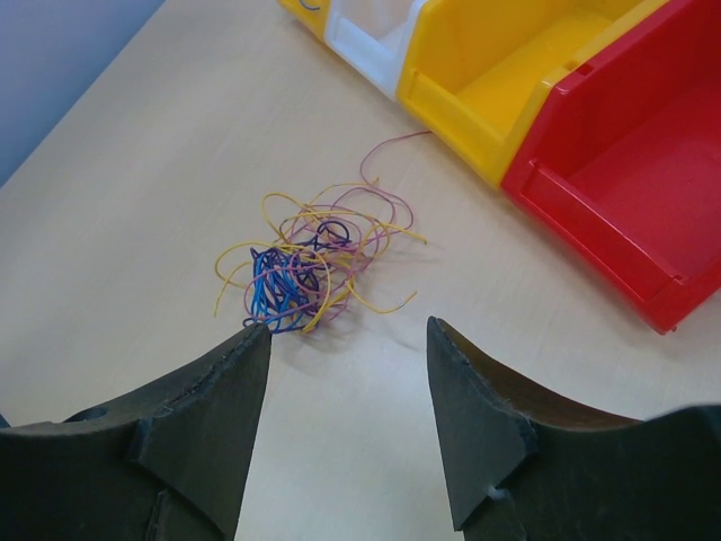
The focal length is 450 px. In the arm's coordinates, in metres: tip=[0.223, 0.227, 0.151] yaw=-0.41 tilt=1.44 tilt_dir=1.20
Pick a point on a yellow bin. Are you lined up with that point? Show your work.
Yellow bin: pixel (484, 64)
Going straight down, the gripper lands at: (433, 421)
Offset right in the image ≈ 0.073 m
Offset up in the image ≈ 0.265 m
Image right, in the arm's axes = (cos(yaw), sin(yaw)) = (cos(-0.41), sin(-0.41)) = (0.917, -0.399)
Image up, in the arm's axes = (-sin(yaw), cos(yaw)) = (0.399, 0.917)
Move = offset right × image right + offset up × image up = 0.073 × (0.917, -0.399) + 0.265 × (0.399, 0.917) = (0.173, 0.214) m
Goal = tip + move = (0.223, 0.227) + (0.173, 0.214) = (0.396, 0.441) m
Length of the move = √(0.173² + 0.214²) = 0.275 m
Lined up (within 0.02 m)? 0.275 ≥ 0.02, so no
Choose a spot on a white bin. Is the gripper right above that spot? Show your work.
White bin: pixel (368, 51)
Going straight down, the gripper lands at: (433, 421)
Offset right in the image ≈ -0.012 m
Offset up in the image ≈ 0.279 m
Image right, in the arm's axes = (cos(yaw), sin(yaw)) = (cos(-0.41), sin(-0.41)) = (0.917, -0.399)
Image up, in the arm's axes = (-sin(yaw), cos(yaw)) = (0.399, 0.917)
Move = offset right × image right + offset up × image up = -0.012 × (0.917, -0.399) + 0.279 × (0.399, 0.917) = (0.100, 0.261) m
Goal = tip + move = (0.223, 0.227) + (0.100, 0.261) = (0.323, 0.488) m
Length of the move = √(0.100² + 0.261²) = 0.280 m
Lined up (within 0.02 m)? 0.280 ≥ 0.02, so no
